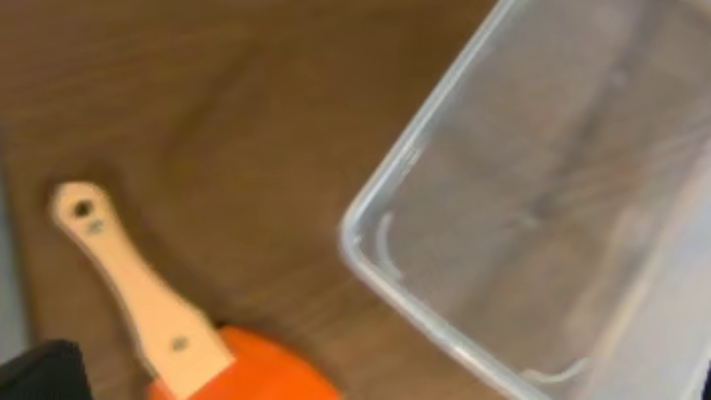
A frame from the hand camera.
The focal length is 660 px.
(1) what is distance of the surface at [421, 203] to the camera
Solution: Roughly 39.4 cm from the viewpoint.
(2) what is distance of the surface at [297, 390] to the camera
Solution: Roughly 36.4 cm from the viewpoint.
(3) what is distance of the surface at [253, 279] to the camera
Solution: Roughly 37.7 cm from the viewpoint.
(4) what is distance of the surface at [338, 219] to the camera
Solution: Roughly 38.7 cm from the viewpoint.
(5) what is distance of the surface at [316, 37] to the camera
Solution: Roughly 40.6 cm from the viewpoint.
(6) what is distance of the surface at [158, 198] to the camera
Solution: Roughly 38.0 cm from the viewpoint.
